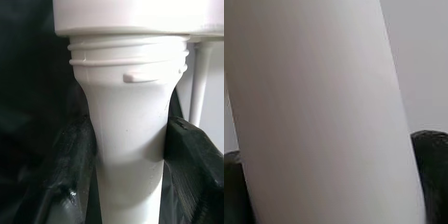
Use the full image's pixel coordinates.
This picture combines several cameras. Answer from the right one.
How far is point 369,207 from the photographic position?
0.216 ft

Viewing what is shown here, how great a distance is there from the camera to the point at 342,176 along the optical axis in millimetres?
66

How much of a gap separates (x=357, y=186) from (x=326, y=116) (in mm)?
12

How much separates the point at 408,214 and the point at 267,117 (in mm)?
27

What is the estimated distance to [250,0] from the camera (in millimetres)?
69

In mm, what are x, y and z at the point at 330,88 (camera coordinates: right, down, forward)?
(-1, -4, 68)

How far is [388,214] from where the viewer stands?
6.6 centimetres

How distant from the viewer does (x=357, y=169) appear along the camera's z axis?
0.066 metres

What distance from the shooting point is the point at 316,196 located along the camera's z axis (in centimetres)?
6.6

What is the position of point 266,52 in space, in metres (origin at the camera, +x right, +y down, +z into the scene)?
(-0.011, -0.010, 0.068)

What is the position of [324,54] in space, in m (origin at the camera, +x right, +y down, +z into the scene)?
(-0.002, -0.009, 0.068)

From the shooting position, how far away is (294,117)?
6.7cm

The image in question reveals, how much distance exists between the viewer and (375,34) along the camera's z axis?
0.074 metres

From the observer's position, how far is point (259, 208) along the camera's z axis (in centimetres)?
7.1
